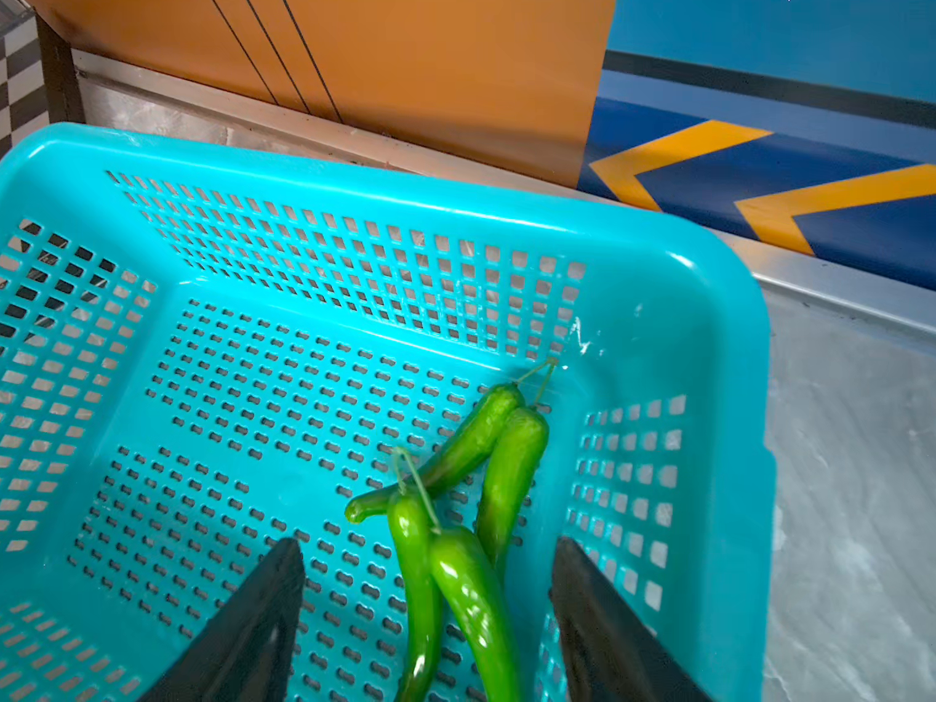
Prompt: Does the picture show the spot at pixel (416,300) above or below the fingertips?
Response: above

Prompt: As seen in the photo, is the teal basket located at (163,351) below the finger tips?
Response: no

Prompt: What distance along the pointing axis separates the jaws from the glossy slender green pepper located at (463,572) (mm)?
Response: about 50 millimeters

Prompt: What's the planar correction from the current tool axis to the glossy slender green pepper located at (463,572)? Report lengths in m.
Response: right by 0.015 meters, down by 0.077 meters

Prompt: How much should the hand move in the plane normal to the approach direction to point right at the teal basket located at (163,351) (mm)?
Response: left by 181 millimeters, down by 55 millimeters

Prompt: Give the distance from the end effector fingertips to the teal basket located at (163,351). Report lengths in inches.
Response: about 10.3 inches

